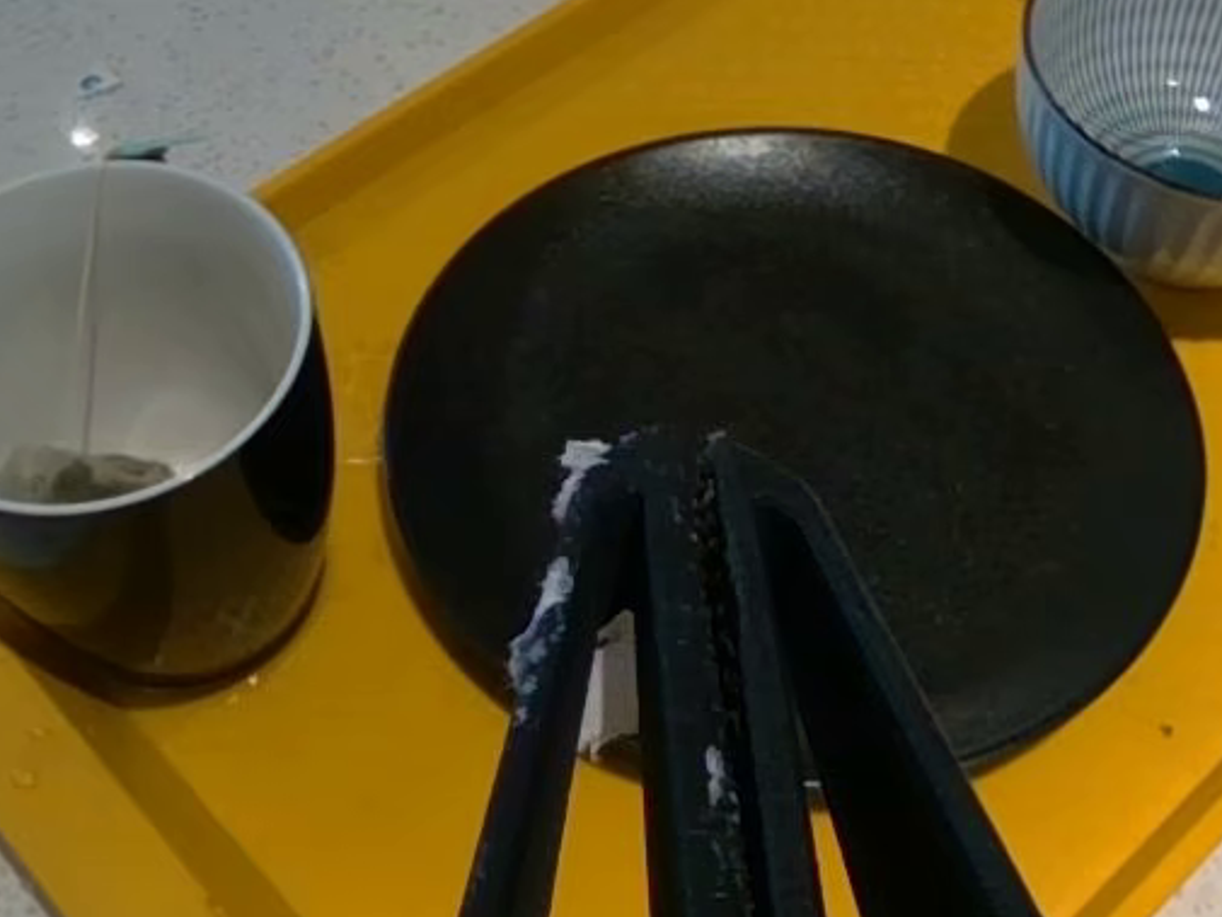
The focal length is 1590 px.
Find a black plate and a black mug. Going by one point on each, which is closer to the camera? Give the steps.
Black plate: at (804, 291), depth ≈ 43.7 cm
Black mug: at (52, 347), depth ≈ 35.6 cm
Compare the depths: 35.6 < 43.7
Closer: black mug
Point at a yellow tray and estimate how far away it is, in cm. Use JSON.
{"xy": [235, 823], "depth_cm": 36.0}
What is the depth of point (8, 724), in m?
0.34
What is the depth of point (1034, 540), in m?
0.39
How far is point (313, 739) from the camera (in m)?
0.37
